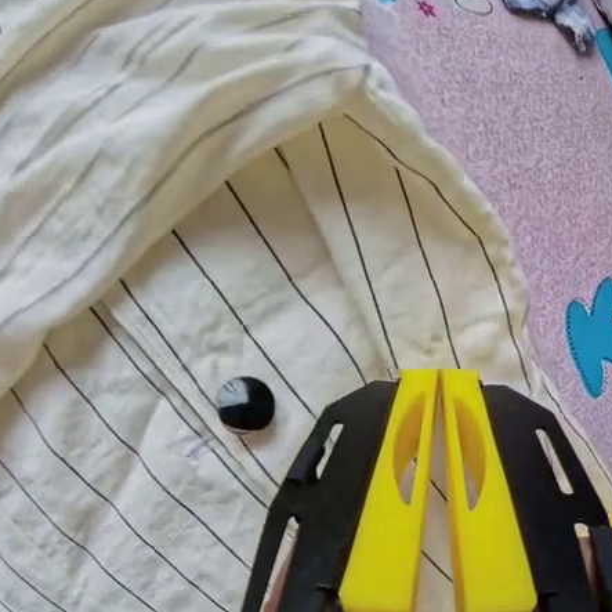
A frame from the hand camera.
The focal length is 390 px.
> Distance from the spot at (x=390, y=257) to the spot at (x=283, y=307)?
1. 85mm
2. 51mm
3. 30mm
2
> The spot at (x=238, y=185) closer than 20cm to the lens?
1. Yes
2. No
1
